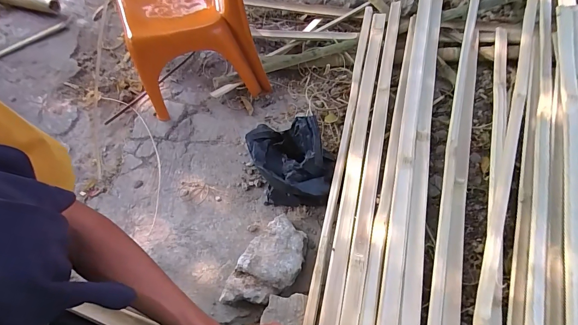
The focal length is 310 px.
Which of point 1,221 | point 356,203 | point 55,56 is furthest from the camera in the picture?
point 55,56

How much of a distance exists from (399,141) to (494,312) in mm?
328

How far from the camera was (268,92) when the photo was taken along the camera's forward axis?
2.827ft

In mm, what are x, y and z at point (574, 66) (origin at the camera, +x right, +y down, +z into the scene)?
(571, -193, 626)

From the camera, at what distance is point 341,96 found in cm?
80.5

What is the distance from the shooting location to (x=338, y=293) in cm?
52.4

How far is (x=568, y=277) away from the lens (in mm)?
492

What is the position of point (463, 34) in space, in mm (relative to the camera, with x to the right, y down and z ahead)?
(440, -324, 793)

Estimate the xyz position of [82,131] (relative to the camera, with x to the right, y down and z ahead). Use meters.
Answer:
(-0.540, -0.081, 0.825)

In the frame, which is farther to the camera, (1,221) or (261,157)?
(261,157)

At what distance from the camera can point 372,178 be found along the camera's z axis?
593mm

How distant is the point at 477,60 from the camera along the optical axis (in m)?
0.776

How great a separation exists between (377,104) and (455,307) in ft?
1.371

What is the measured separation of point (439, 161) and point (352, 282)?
0.345 m

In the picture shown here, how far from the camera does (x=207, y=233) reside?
65.8 cm

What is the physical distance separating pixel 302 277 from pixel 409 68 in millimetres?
539

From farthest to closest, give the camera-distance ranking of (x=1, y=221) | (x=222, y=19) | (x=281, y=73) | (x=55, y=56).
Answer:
(x=55, y=56), (x=281, y=73), (x=222, y=19), (x=1, y=221)

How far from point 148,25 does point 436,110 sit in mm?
708

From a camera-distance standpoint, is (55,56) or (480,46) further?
(55,56)

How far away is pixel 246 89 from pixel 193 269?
0.470 metres

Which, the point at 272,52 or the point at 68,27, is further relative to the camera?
the point at 68,27

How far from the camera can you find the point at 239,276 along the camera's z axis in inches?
22.59

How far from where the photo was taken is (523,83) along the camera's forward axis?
658 mm
